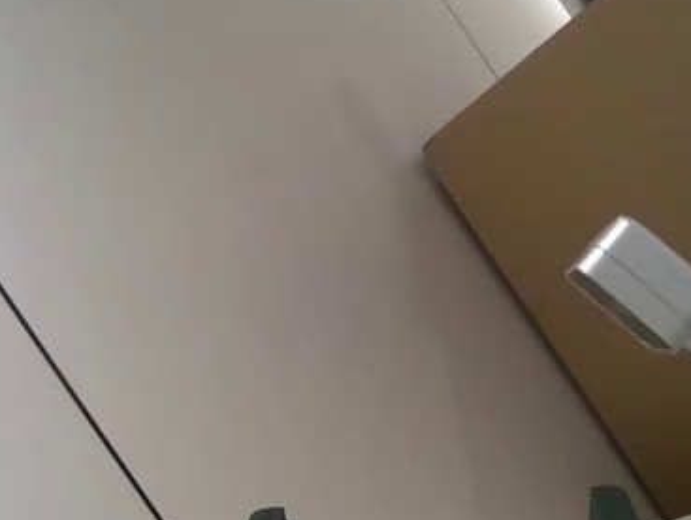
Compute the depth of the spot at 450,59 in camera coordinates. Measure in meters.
around 1.111 meters

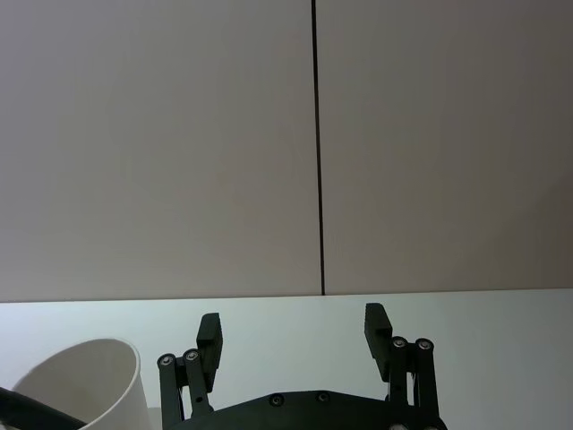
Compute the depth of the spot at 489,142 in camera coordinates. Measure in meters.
around 0.399 meters

